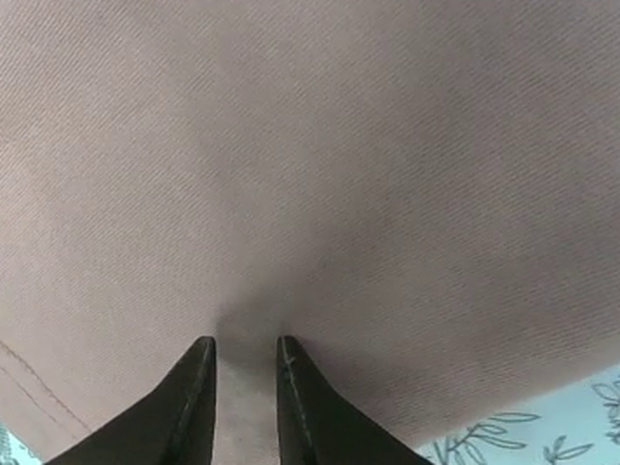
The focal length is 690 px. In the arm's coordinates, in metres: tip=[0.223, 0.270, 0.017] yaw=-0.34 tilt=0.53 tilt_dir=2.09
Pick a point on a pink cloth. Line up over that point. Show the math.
Pink cloth: pixel (434, 108)
Going straight down, the gripper lands at: (252, 341)
Offset right in the picture ≈ 0.032 m
Offset up in the picture ≈ 0.058 m
Picture right, in the arm's axes = (cos(yaw), sin(yaw)) = (cos(-0.34), sin(-0.34)) = (0.943, -0.333)
Picture up, in the arm's axes = (-sin(yaw), cos(yaw)) = (0.333, 0.943)
Move = offset right × picture right + offset up × picture up = 0.032 × (0.943, -0.333) + 0.058 × (0.333, 0.943) = (0.049, 0.044) m
Target = tip + move = (0.223, 0.270) + (0.049, 0.044) = (0.272, 0.314) m
Distance to move = √(0.049² + 0.044²) = 0.066 m
Lined up before moving (within 0.02 m)? 0.066 ≥ 0.02, so no
